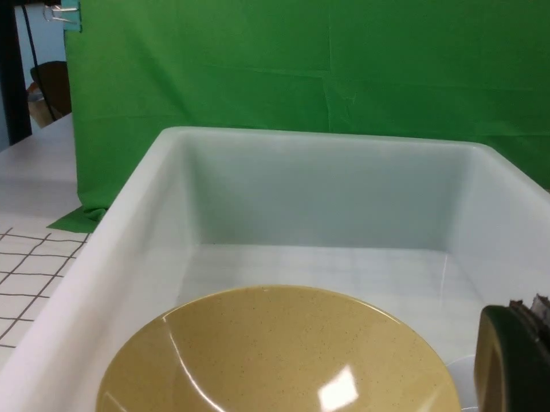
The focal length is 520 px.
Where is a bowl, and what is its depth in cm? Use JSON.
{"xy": [275, 355], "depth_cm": 40.6}
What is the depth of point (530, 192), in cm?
52.2
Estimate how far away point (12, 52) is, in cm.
121.4
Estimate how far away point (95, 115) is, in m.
0.661
